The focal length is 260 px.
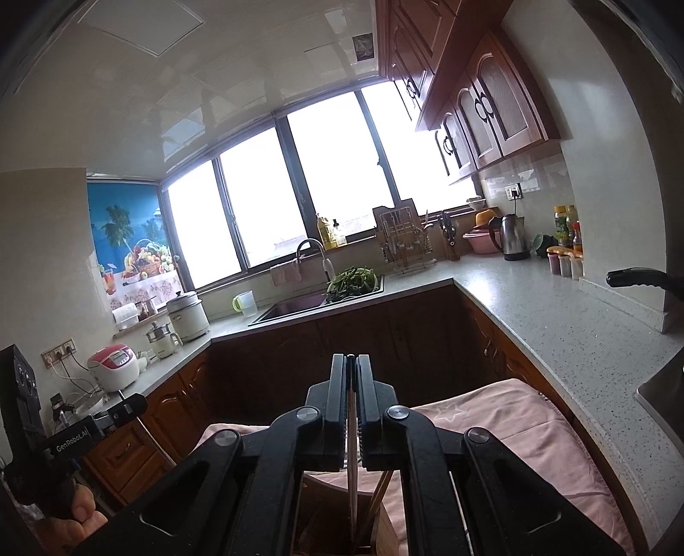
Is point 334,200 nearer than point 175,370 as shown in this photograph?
No

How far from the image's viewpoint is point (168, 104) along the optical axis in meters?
0.990

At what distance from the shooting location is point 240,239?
2041 mm

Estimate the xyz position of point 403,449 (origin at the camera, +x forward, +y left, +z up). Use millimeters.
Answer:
(66, -16, -46)

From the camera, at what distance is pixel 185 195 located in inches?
78.61

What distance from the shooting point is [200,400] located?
3.943 ft

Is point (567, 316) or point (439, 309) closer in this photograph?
point (567, 316)

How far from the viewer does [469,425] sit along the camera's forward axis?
0.399 m

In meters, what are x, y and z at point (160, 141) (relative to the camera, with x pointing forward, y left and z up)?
(1.343, 1.392, 1.134)

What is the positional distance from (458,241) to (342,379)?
5.323 ft

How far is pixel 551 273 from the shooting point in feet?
2.534

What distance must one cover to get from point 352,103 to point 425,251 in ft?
4.278

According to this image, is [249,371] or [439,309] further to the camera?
[249,371]

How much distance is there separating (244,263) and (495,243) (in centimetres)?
183.9

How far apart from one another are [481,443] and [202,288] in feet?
7.979

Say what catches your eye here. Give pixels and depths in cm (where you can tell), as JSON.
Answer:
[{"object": "holder", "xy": [342, 518], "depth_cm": 20.1}, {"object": "chopstick", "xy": [352, 479]}]

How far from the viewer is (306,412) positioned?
0.079 m

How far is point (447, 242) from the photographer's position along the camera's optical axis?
1466mm
